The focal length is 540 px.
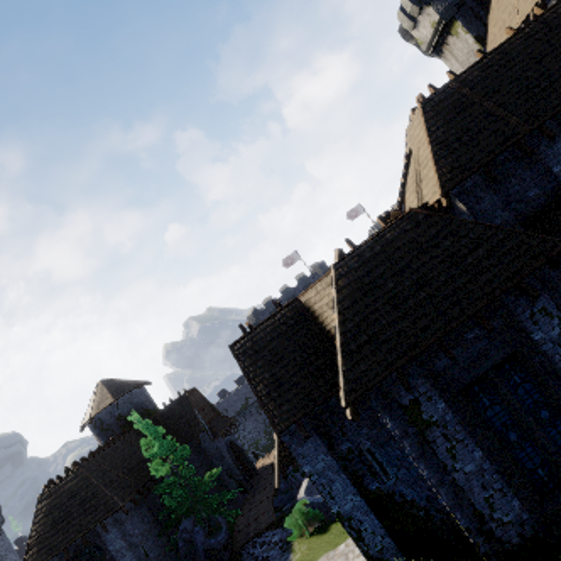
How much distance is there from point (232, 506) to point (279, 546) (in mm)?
15317

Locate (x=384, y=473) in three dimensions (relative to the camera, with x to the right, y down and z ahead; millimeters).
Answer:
(3224, 6106, 17568)

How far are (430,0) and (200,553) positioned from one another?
1552 inches

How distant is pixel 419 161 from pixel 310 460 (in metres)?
11.4

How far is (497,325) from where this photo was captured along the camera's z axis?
1472 cm

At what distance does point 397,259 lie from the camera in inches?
627

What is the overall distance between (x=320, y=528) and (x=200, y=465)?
18.0 meters

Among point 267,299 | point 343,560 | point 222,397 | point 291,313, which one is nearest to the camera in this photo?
point 291,313

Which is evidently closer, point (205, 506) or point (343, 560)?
point (343, 560)

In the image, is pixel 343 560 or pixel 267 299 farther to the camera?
pixel 267 299

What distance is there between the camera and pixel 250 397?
6995 centimetres

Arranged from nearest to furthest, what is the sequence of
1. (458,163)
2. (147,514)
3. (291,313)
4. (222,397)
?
(458,163)
(291,313)
(147,514)
(222,397)

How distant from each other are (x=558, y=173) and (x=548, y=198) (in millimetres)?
840

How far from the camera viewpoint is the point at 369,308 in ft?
50.7

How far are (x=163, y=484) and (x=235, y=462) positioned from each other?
11729mm

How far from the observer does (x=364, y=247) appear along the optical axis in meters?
16.5

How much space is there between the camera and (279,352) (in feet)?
61.6

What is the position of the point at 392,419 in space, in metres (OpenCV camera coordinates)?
(2.94, 3.70, 14.74)

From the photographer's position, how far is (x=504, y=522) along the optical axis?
1426 cm

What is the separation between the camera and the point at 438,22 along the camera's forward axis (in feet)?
133

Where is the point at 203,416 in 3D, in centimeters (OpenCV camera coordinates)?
(-635, 1095, 4383)

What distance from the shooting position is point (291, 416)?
57.3 ft

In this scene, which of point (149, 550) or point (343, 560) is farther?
point (149, 550)
